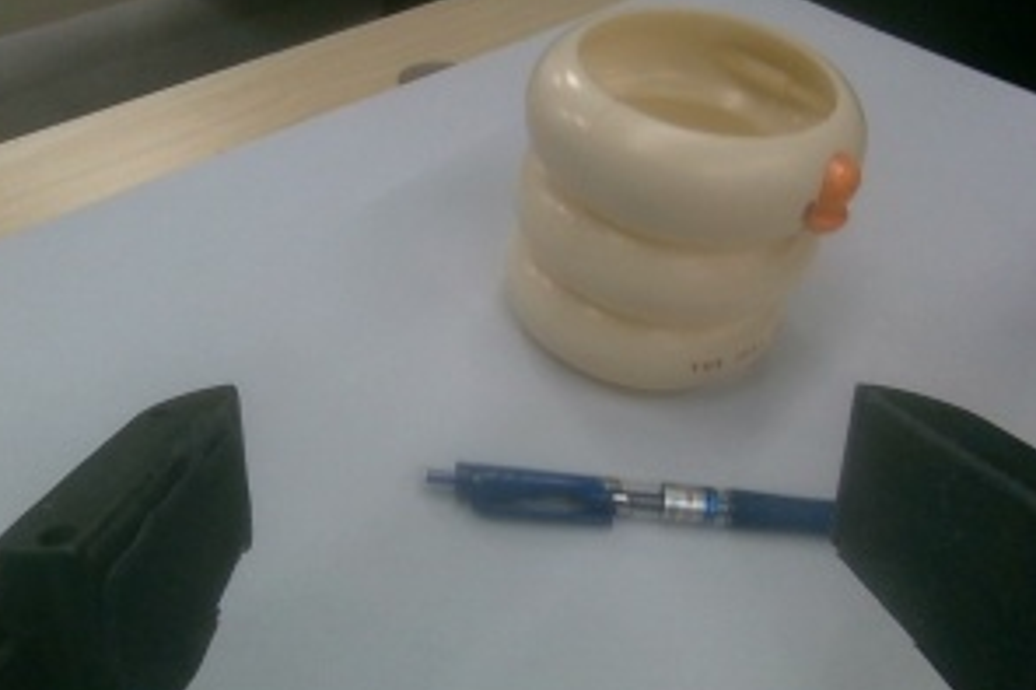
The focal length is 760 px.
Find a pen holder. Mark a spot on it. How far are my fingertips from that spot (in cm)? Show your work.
Where the fingertips would meet: pixel (535, 422), depth ~ 11.2 cm
Pen holder: pixel (673, 281), depth ~ 22.6 cm
Ahead = object depth - fingertip depth = 22.6 - 11.2 = 11.4 cm
Right of the fingertips ~ 5.2 cm
Down from the fingertips ~ -3.5 cm
Distance = sqrt(ahead**2 + right**2 + down**2) = sqrt(11.4**2 + 5.2**2 + (-3.5)**2) = 13.0 cm
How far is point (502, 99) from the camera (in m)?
0.39
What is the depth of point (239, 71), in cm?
43.3
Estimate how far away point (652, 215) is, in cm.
21.0
